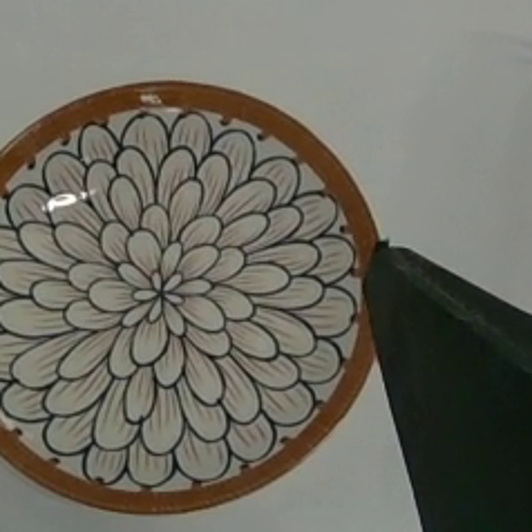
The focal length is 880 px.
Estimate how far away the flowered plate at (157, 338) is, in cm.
42.0
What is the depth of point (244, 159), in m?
0.440
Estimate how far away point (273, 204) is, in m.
0.432
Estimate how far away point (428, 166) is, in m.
0.443
